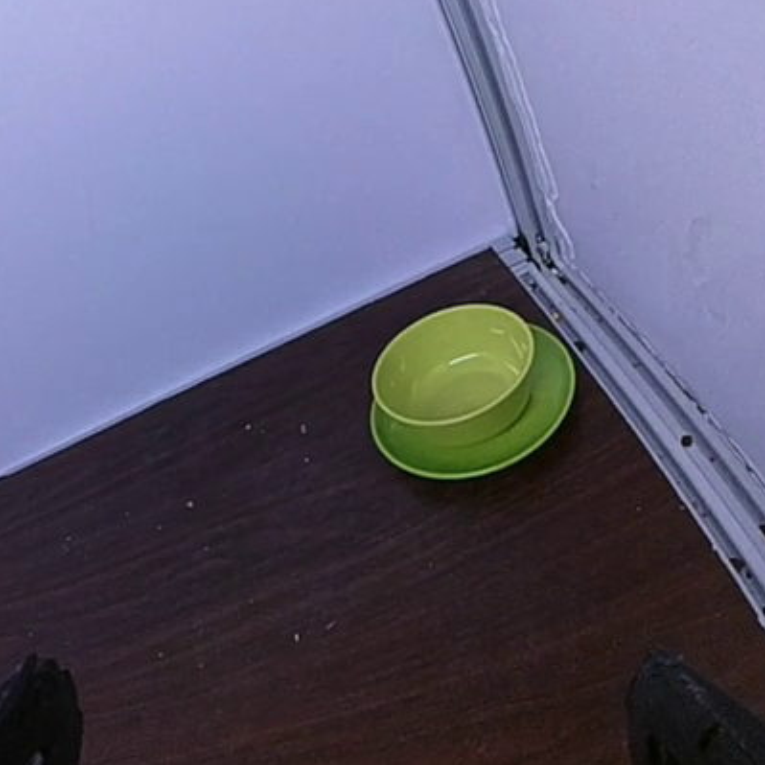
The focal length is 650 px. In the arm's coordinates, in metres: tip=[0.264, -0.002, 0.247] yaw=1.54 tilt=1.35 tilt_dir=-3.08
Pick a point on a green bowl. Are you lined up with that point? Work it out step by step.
Green bowl: at (451, 378)
Spot straight below the gripper: below the picture
Error right in the picture ~ -0.008 m
Error up in the picture ~ 0.322 m
Picture right, in the arm's axes = (cos(yaw), sin(yaw)) = (cos(1.54), sin(1.54)) = (0.031, 1.000)
Picture up, in the arm's axes = (-sin(yaw), cos(yaw)) = (-1.000, 0.031)
Move = error right * picture right + error up * picture up = -0.008 * (0.031, 1.000) + 0.322 * (-1.000, 0.031) = (-0.322, 0.002) m
Goal = tip + move = (0.264, -0.002) + (-0.322, 0.002) = (-0.058, 0.000) m
Distance to move = sqrt((-0.322)**2 + 0.002**2) = 0.322 m
Lined up (within 0.02 m)? 0.322 >= 0.02, so no
